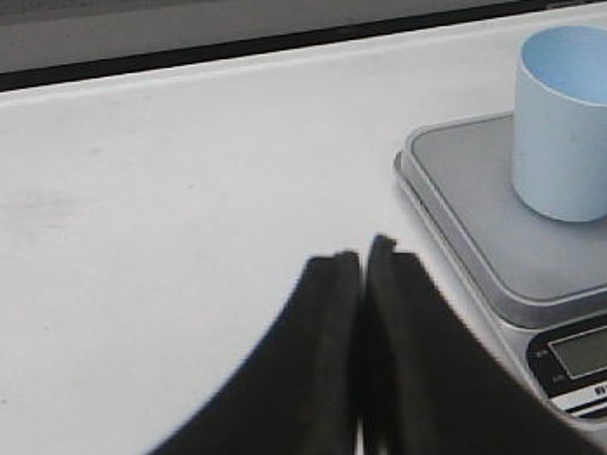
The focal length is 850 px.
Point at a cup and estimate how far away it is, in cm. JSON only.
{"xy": [593, 86], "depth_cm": 45.8}
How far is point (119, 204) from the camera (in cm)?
49.3
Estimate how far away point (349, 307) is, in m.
0.105
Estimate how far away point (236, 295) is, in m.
0.441
